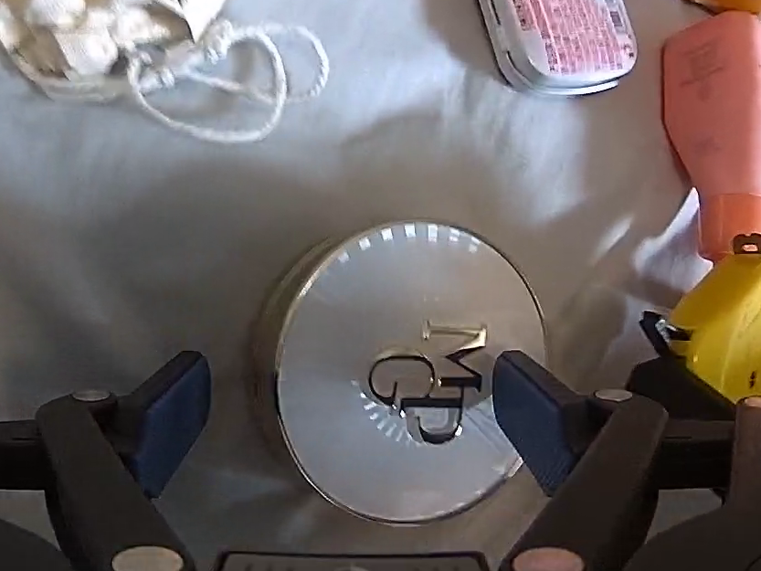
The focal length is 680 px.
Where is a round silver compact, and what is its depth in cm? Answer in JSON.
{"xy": [380, 337], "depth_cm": 13.8}
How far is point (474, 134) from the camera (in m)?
0.195
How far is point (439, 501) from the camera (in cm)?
13.9
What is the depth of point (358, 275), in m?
0.139
